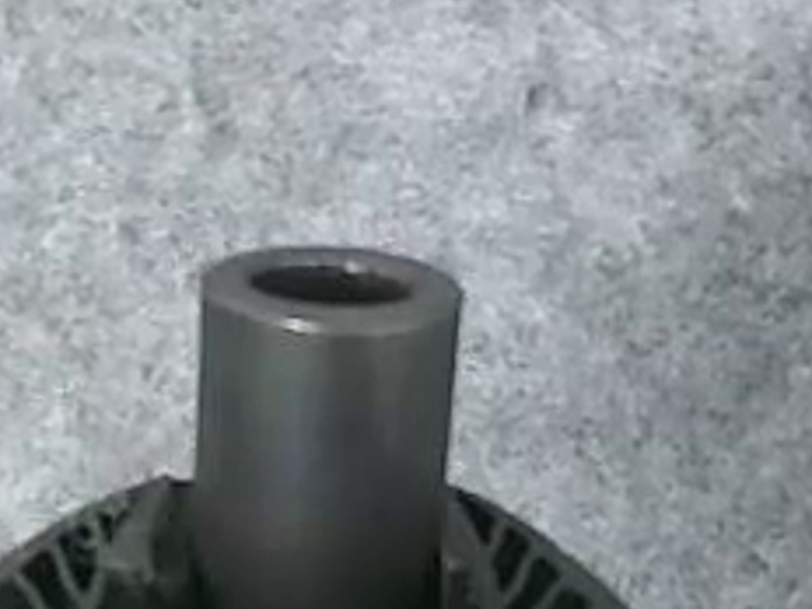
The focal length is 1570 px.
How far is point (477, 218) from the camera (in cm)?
25.9
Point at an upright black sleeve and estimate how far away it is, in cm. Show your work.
Pixel: (320, 484)
Edge pixels: (189, 506), (444, 520)
Apparent size = sqrt((444 - 189)^2 + (520 - 506)^2) = 255 px
Actual size: about 2.0 cm
Depth = focal length * actual size / apparent size = 1570 * 2.0 / 255 = 12.3 cm
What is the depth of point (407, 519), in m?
0.122
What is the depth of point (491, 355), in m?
0.251
